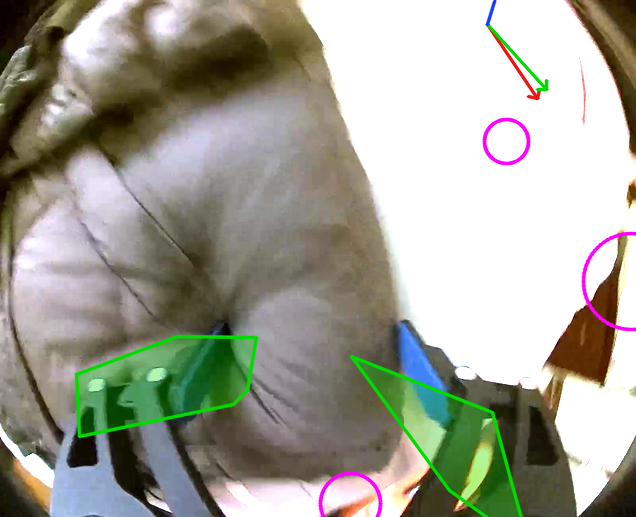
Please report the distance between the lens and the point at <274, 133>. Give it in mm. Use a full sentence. From where the picture was taken, the point at <274, 133> is about 100 millimetres away.
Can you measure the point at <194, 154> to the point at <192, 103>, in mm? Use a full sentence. The distance from the point at <194, 154> to the point at <192, 103> is 33 millimetres.
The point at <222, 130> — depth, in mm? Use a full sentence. The z-distance from the camera to the point at <222, 130> is 90 millimetres.
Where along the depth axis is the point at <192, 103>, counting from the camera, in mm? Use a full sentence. Measured from the camera, the point at <192, 103> is 90 millimetres away.
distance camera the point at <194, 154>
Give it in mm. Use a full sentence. The range from the camera to the point at <194, 154> is 88 millimetres.
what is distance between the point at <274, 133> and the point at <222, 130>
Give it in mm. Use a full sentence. The point at <274, 133> and the point at <222, 130> are 24 millimetres apart.
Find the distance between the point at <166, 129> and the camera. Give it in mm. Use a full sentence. From where the picture was taken, the point at <166, 129> is about 89 millimetres away.
